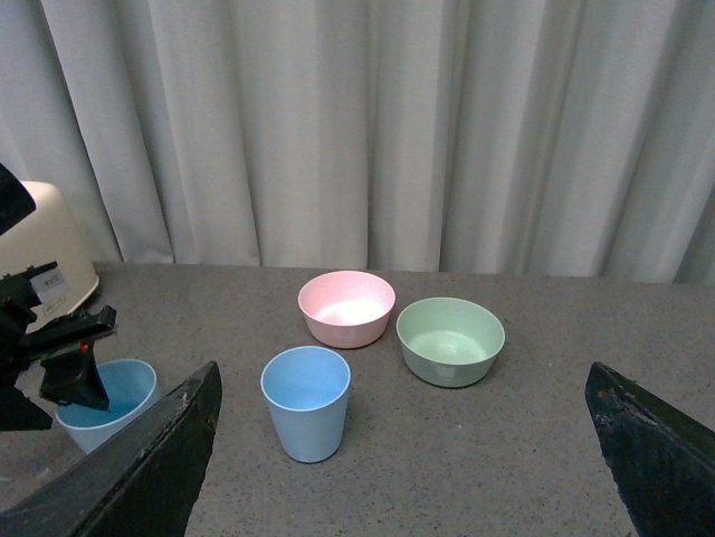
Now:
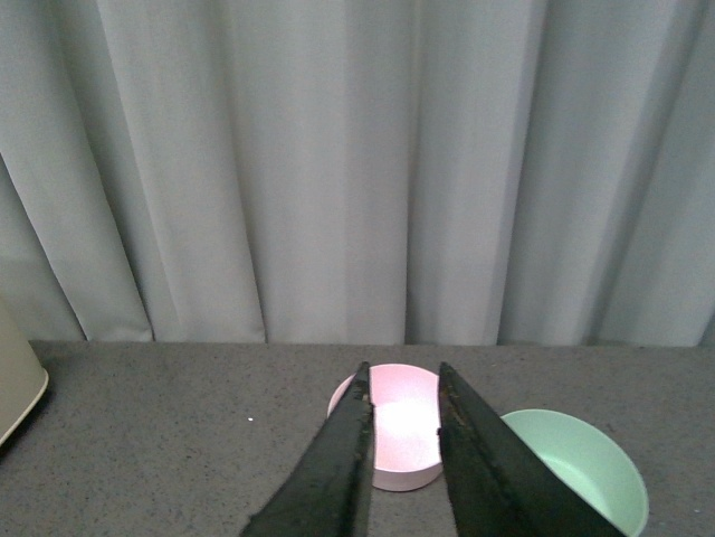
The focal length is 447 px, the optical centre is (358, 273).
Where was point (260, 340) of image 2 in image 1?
[256, 264]
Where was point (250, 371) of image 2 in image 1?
[247, 282]
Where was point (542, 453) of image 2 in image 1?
[449, 329]
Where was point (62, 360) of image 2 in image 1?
[106, 273]
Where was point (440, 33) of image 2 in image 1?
[385, 29]
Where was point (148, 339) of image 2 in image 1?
[170, 261]
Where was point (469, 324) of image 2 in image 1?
[415, 254]
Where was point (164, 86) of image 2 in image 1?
[191, 63]
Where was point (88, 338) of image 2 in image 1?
[125, 260]
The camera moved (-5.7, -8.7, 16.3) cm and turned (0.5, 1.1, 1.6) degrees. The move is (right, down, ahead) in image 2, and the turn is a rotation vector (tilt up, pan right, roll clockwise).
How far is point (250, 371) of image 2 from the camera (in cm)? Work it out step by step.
Match in image 1: (247, 282)
Lens distortion: small
Corrected for the turn = (247, 282) rotated by (-0.5, -1.1, -1.6) degrees = (238, 289)
Shift in y = 289 - 371 = -82 px
Pixels from centre = 289 - 273 = 16 px
Depth = (focal length * move down - pixels from centre * move ahead) / shift = (447 * (-8.7) - 16 * 16.3) / (-82) = (-3888.9 - 260.8) / (-82) = -4149.7 / (-82) = 50.6 cm
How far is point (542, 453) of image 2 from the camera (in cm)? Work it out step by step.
Match in image 1: (449, 329)
Lens distortion: small
Corrected for the turn = (449, 329) rotated by (-0.5, -1.1, -1.6) degrees = (442, 330)
Shift in y = 330 - 453 = -123 px
Pixels from centre = 330 - 273 = 57 px
Depth = (focal length * move down - pixels from centre * move ahead) / shift = (447 * (-8.7) - 57 * 16.3) / (-123) = (-3888.9 - 929.1) / (-123) = -4818 / (-123) = 39.2 cm
